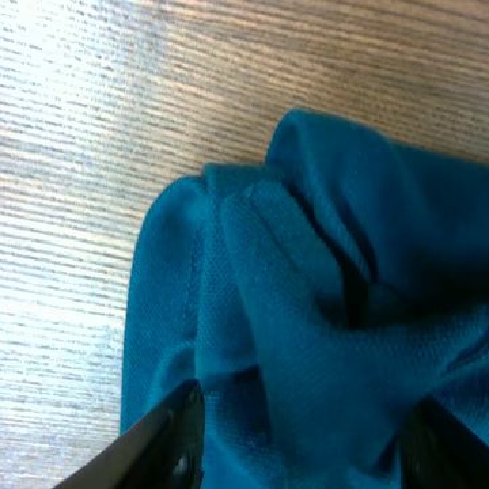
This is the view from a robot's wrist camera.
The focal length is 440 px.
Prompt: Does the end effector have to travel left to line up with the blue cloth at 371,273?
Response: no

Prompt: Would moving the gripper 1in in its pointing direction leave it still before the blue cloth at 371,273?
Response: yes

